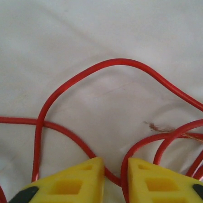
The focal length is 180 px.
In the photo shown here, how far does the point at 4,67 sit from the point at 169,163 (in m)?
0.104

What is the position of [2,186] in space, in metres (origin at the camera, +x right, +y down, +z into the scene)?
(-0.051, 0.044, 0.095)

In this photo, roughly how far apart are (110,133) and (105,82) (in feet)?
0.094

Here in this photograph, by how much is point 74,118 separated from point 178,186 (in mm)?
60

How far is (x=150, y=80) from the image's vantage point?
9.9 centimetres

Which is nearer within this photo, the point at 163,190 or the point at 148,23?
the point at 163,190

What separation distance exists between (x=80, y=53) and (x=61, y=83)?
2.0 centimetres

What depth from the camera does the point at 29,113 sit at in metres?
0.100

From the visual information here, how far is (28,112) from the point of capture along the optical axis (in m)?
0.100

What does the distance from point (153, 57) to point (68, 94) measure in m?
0.052

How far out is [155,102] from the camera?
0.099 metres

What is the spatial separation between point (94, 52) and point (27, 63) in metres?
0.038

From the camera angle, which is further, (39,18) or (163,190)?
(39,18)

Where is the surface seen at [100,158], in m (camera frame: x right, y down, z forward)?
(-0.001, 0.028, 0.089)

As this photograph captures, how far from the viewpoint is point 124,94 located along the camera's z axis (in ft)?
0.326

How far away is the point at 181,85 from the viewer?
0.099 meters

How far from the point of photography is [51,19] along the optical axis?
10.2cm

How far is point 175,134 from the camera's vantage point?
0.290 feet

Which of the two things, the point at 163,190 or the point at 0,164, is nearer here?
the point at 163,190

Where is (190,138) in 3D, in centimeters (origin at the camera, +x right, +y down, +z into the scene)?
(4.8, 2.0, 9.3)

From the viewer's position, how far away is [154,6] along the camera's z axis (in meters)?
0.101
